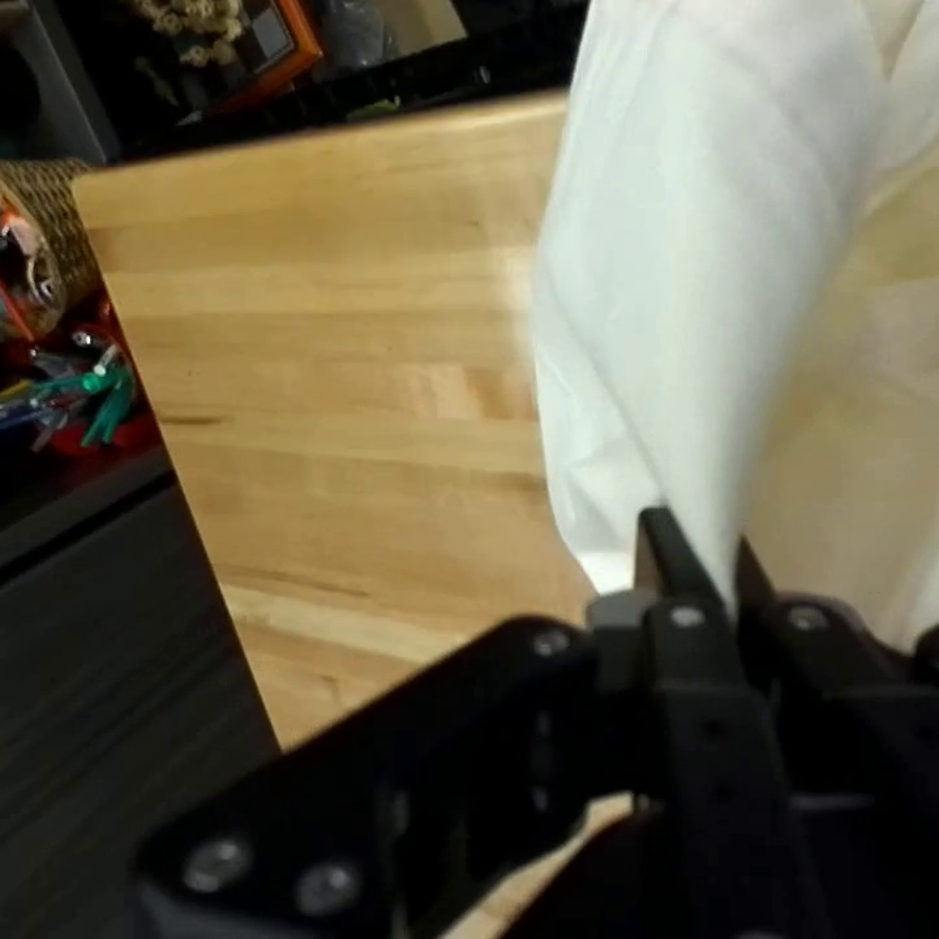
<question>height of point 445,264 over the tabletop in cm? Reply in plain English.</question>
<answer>Point 445,264 is 0.0 cm above the tabletop.</answer>
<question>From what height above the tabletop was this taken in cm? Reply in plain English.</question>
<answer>The lens's height over the tabletop is 31.9 cm.</answer>
